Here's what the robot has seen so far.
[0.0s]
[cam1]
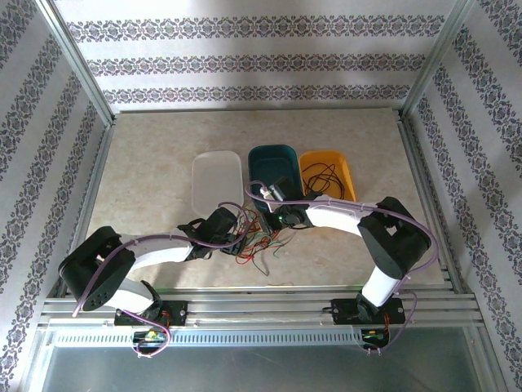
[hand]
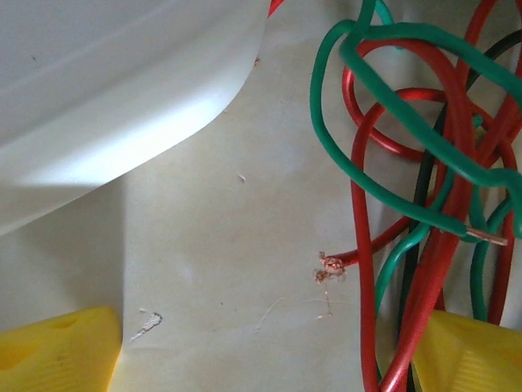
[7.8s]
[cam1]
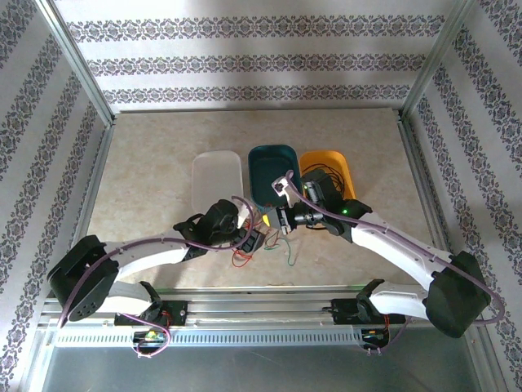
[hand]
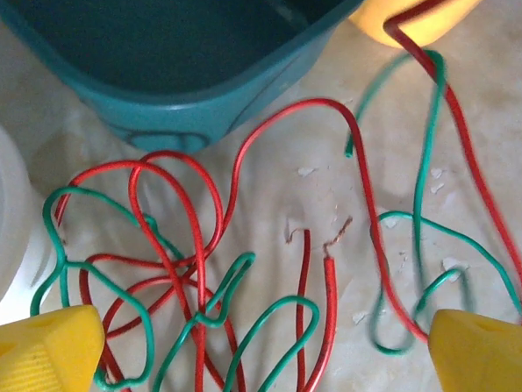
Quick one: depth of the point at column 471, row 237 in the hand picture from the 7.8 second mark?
Its depth is about 195 mm.
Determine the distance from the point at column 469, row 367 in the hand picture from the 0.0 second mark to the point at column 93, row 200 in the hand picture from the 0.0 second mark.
I'd say 101 mm.
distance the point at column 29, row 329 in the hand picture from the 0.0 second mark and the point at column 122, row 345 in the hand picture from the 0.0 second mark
It comes to 26 mm.
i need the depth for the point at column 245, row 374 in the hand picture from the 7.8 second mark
It's 153 mm away.
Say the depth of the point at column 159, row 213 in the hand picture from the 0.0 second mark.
Maybe 99 mm.
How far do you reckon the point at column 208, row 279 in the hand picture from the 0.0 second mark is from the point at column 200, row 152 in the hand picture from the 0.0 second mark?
It comes to 37 mm.
